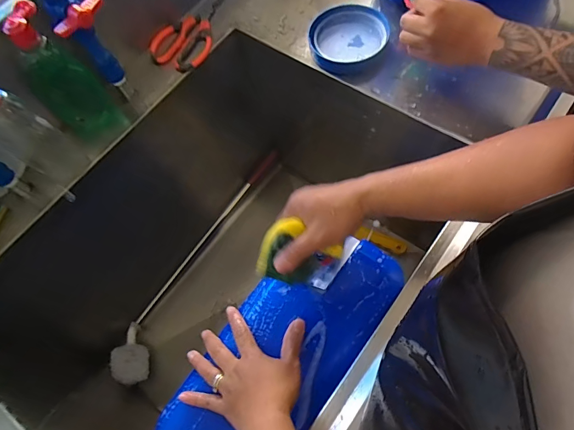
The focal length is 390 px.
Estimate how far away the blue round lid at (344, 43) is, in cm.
60.6
